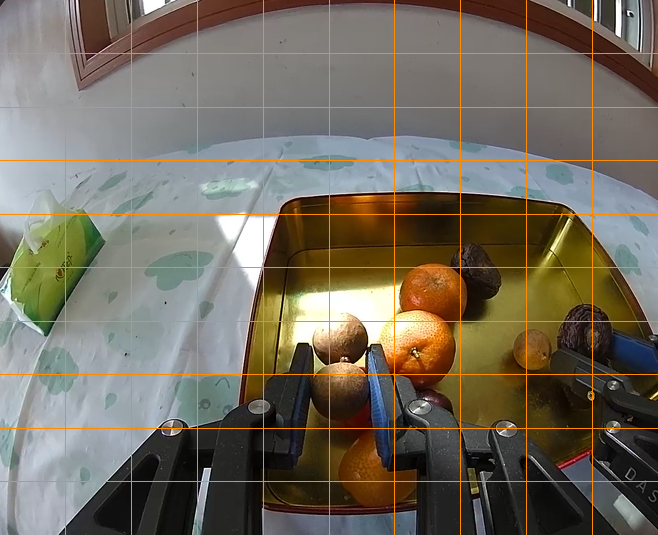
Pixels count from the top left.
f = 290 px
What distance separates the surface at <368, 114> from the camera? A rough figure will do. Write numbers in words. forty-seven centimetres
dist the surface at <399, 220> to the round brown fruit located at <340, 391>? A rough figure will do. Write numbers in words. fourteen centimetres
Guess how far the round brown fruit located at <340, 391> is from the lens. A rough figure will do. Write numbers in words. ten centimetres
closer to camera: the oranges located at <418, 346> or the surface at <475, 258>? the oranges located at <418, 346>
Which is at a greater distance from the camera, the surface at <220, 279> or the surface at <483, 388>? the surface at <220, 279>
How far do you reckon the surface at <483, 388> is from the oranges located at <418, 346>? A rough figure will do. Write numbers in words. six centimetres
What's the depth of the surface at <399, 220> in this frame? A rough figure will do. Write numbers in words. twenty-one centimetres
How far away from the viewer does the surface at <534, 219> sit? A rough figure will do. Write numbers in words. nineteen centimetres
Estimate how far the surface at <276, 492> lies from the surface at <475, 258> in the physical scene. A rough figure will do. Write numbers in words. eighteen centimetres
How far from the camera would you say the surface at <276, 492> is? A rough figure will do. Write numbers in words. eleven centimetres
